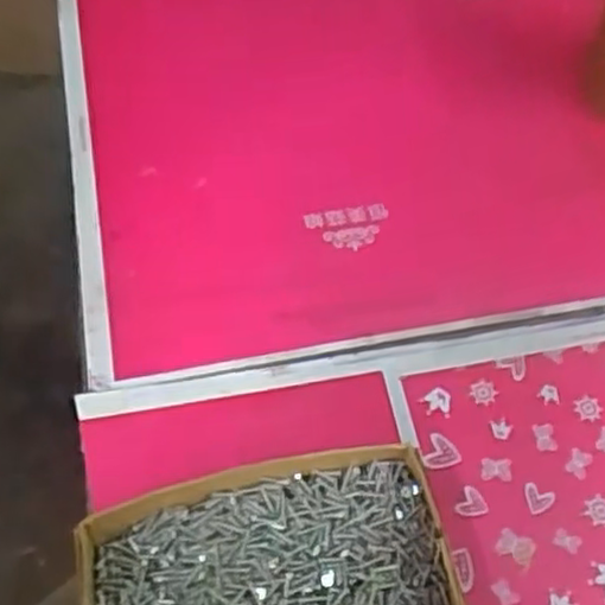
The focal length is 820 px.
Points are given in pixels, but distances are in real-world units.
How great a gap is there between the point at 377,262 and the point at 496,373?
0.109 metres

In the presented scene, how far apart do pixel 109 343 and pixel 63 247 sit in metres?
1.021

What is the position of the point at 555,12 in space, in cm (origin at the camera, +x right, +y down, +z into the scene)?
(21.1, -24.1, 66.6)

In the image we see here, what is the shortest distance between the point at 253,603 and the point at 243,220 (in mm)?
261

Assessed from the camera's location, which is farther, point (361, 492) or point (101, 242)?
point (101, 242)

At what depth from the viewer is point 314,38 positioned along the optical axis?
0.664 meters

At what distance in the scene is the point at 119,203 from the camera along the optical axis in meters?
0.575

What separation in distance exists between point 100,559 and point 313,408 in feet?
0.486

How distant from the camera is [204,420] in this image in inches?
19.26

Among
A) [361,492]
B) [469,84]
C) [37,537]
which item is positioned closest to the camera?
[361,492]

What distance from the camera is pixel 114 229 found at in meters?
0.570

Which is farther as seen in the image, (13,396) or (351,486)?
(13,396)

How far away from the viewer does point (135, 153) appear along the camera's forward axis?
597mm

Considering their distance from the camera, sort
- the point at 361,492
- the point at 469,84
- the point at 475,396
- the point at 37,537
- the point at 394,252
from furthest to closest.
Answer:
the point at 37,537 → the point at 469,84 → the point at 394,252 → the point at 475,396 → the point at 361,492

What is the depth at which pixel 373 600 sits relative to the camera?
40.3cm

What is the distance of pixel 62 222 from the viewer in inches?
59.01

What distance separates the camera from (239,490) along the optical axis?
1.387 feet

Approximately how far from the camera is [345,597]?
40.4 cm

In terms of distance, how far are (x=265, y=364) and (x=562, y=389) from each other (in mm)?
184

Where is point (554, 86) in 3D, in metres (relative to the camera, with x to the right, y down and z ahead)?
(0.200, -0.172, 0.635)

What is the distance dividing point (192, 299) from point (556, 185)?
0.909ft

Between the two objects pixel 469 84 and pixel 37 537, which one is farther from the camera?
pixel 37 537

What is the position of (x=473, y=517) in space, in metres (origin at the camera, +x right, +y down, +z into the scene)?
(0.097, 0.122, 0.459)
